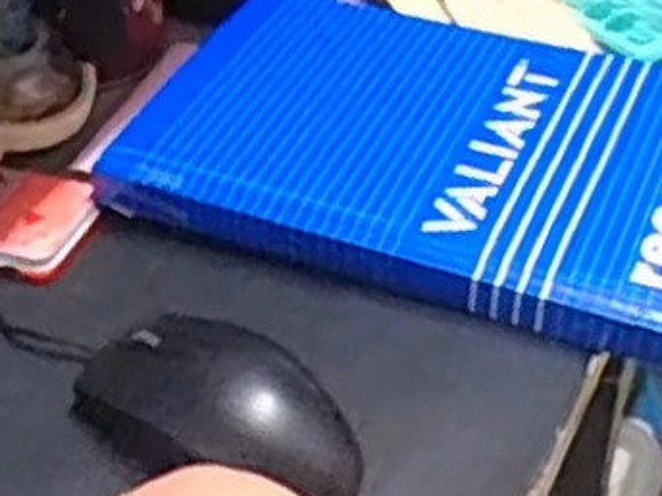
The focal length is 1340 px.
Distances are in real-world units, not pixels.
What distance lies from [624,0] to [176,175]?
28.3 cm

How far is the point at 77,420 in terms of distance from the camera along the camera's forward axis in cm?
50.2

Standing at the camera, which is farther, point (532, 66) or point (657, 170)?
point (532, 66)

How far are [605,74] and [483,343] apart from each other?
0.582 feet

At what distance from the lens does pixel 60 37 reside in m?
0.641

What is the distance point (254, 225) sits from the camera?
56.7cm

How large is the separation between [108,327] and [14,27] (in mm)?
176

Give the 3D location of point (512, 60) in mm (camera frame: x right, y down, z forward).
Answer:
(86, -89, 646)

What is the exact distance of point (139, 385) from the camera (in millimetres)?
483

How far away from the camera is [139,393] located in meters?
0.481

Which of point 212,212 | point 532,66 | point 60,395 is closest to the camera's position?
point 60,395

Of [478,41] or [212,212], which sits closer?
[212,212]

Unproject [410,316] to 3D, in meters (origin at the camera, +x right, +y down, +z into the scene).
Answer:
(0.032, 0.028, 0.545)

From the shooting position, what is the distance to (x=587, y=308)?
0.522m

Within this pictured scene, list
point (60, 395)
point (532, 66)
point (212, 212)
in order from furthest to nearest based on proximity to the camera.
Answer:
point (532, 66)
point (212, 212)
point (60, 395)

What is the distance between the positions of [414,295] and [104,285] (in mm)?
130

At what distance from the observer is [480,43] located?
25.87 inches

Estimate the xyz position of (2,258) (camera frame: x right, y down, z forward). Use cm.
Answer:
(-14.1, 0.5, 57.1)

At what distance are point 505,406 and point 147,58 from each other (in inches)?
10.77

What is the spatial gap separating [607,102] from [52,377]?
0.287m

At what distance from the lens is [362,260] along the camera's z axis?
0.551 metres

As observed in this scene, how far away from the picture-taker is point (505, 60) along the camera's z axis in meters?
0.648

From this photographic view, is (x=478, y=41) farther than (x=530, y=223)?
Yes
